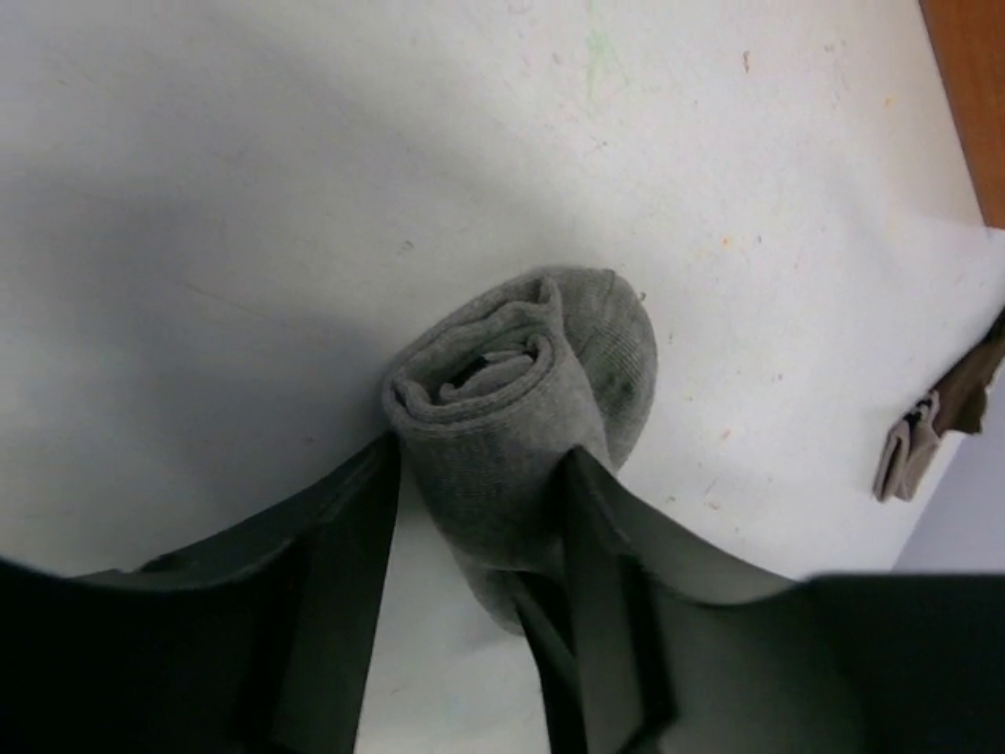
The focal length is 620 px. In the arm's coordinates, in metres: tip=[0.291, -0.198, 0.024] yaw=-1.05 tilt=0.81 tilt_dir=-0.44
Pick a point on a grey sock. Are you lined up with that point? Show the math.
Grey sock: pixel (539, 369)
Going straight down, the gripper lands at: (475, 454)
Error right in the picture: about 0.009 m
Error up in the picture: about 0.024 m
Picture right, in the arm's axes = (cos(yaw), sin(yaw)) = (cos(-1.05), sin(-1.05)) = (0.498, -0.867)
Picture up, in the arm's axes = (-sin(yaw), cos(yaw)) = (0.867, 0.498)
Move = error right * picture right + error up * picture up = 0.009 * (0.498, -0.867) + 0.024 * (0.867, 0.498) = (0.025, 0.004) m
New position = tip + move = (0.291, -0.198) + (0.025, 0.004) = (0.316, -0.194) m
Length of the move = sqrt(0.025^2 + 0.004^2) = 0.025 m
Lined up (within 0.02 m)? 0.025 >= 0.02, so no
